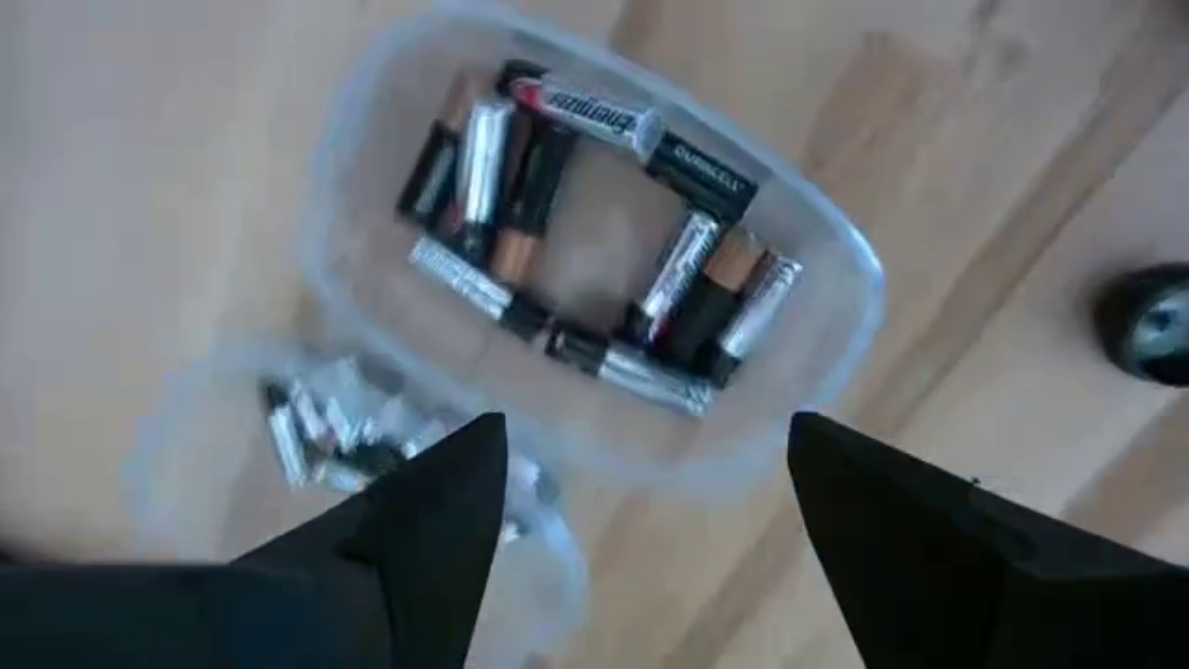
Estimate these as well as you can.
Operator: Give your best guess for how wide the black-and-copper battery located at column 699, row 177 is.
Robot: 15 mm
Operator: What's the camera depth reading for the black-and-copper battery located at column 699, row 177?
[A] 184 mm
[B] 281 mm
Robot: [A] 184 mm
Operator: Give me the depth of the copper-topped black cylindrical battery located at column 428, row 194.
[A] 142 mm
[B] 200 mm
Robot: [B] 200 mm
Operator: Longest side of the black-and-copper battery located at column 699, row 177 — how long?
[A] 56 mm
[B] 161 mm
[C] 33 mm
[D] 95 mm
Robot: [C] 33 mm
